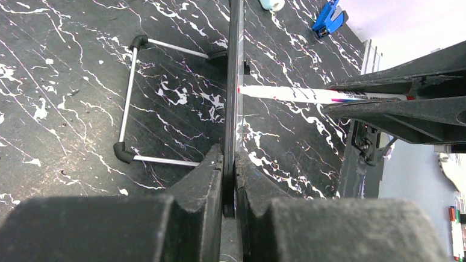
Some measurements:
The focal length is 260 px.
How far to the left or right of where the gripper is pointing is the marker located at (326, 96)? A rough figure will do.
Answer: That's 7 cm right.
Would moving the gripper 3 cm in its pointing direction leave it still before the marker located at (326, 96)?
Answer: yes
